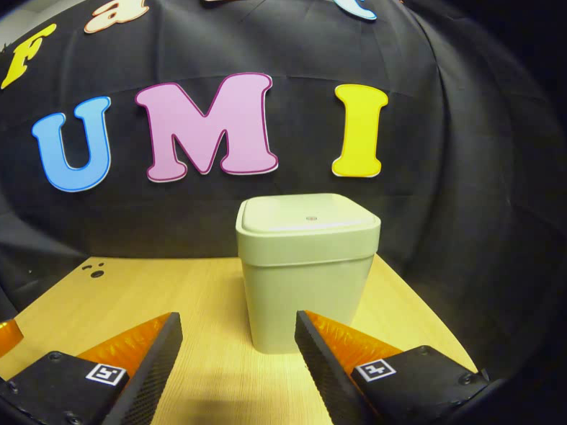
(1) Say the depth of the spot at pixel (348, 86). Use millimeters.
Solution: 511 mm
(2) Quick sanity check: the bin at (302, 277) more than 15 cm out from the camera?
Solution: yes
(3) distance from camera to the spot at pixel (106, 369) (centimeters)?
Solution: 4.8 cm
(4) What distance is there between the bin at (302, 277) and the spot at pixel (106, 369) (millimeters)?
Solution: 261 mm
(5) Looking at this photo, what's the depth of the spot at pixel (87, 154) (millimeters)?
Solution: 461 mm
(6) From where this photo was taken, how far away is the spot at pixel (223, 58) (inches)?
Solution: 17.4 in
